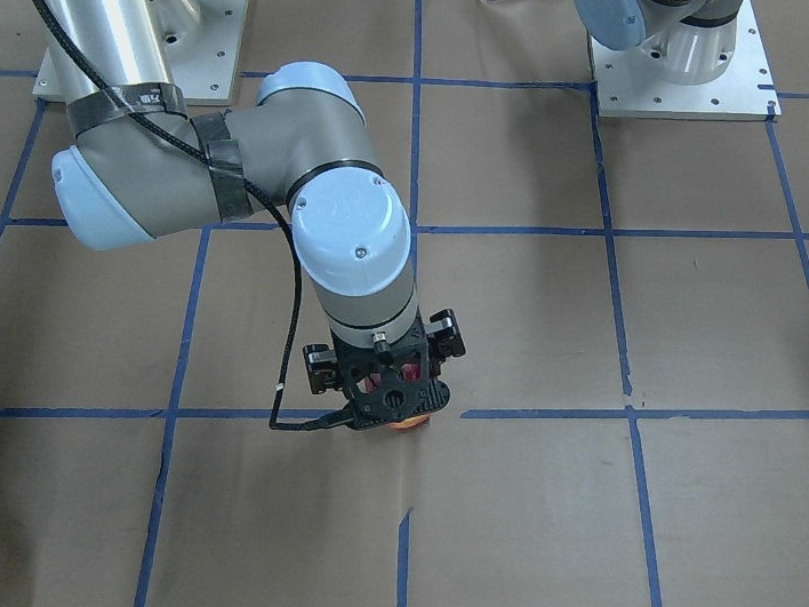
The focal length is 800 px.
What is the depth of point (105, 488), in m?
0.799
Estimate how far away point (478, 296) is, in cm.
93.0
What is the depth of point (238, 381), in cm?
86.4
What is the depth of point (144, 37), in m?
0.553
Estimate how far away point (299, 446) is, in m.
0.830
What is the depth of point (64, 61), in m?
0.537
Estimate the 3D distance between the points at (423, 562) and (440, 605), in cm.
4.2
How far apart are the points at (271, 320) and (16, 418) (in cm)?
27.7
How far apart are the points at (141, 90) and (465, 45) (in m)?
0.668
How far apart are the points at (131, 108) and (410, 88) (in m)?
0.586
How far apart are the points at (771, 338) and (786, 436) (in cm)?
11.8
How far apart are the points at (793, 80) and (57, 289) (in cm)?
100.0
